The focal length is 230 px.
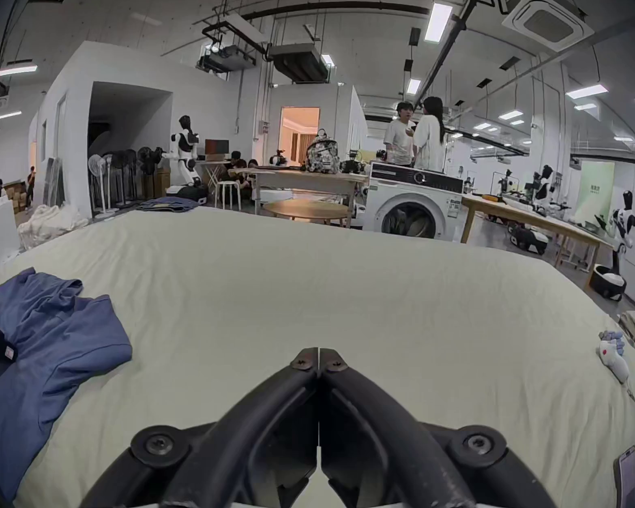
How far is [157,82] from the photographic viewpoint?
2936 mm

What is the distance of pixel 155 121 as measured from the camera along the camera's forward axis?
370.8 centimetres

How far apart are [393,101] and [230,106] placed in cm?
573.7

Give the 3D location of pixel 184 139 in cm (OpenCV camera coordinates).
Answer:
(-211.7, -180.3, 296.8)

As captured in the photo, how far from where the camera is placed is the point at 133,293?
0.353 metres

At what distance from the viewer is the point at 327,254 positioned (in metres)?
0.638

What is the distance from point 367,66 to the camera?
655.5 centimetres

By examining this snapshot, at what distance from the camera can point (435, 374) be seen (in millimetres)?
270

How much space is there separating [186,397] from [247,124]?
21.081 feet

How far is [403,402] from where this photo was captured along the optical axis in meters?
0.233

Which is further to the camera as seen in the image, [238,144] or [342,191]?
[238,144]

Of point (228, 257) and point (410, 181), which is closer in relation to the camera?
point (228, 257)

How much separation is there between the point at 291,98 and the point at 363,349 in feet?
22.639

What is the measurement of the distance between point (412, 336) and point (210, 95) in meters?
6.393

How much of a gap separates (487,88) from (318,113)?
7.015m

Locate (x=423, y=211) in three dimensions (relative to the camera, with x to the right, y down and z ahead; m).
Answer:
(0.649, -0.258, 1.294)

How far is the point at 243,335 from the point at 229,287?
13.9 cm

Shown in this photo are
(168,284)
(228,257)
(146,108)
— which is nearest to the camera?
(168,284)

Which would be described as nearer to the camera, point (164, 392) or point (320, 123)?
point (164, 392)

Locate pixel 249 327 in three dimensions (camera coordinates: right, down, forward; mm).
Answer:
(-106, 116, 341)

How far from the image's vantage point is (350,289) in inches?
18.75

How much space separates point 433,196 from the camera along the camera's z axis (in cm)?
122.0

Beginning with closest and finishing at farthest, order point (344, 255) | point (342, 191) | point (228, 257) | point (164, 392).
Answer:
point (164, 392), point (228, 257), point (344, 255), point (342, 191)
